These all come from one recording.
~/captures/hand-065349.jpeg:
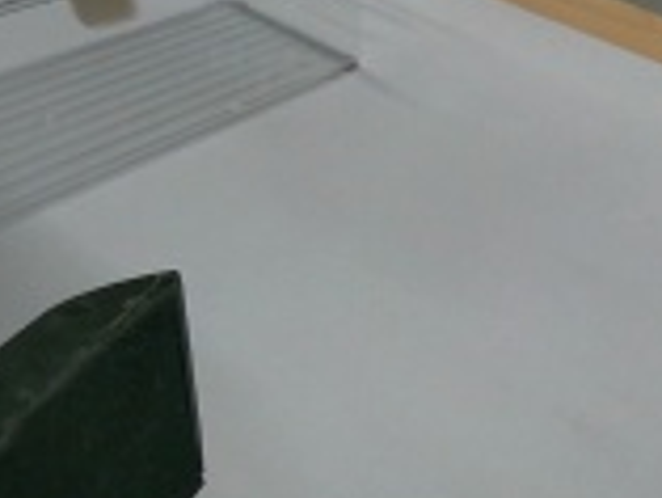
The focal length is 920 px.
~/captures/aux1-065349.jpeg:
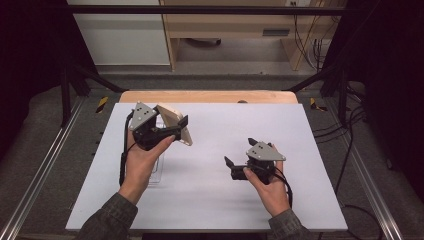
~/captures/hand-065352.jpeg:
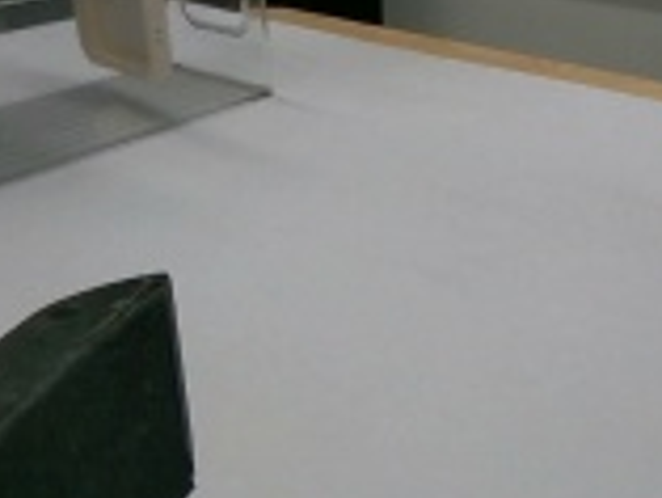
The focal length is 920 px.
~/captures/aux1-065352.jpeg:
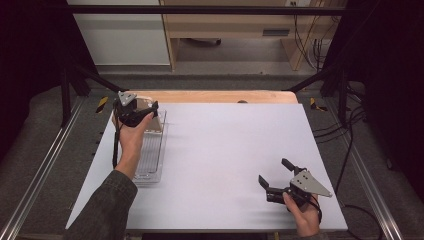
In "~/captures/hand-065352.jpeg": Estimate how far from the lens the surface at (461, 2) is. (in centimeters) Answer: 182.2
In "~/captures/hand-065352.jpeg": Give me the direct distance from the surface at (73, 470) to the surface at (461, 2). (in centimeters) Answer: 183.9
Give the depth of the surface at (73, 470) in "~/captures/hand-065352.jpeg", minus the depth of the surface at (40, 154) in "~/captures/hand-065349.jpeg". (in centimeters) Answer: -29.1
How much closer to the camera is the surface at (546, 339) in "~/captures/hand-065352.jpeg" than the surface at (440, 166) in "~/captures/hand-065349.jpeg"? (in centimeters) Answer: 8.9
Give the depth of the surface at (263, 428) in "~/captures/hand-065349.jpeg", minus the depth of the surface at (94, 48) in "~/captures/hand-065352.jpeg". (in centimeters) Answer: -17.9
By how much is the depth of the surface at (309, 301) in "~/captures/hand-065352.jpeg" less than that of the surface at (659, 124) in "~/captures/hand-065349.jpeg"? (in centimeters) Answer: 7.5
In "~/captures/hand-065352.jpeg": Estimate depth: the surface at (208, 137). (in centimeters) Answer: 46.2
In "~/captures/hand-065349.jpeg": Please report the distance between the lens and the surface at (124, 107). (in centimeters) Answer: 39.6
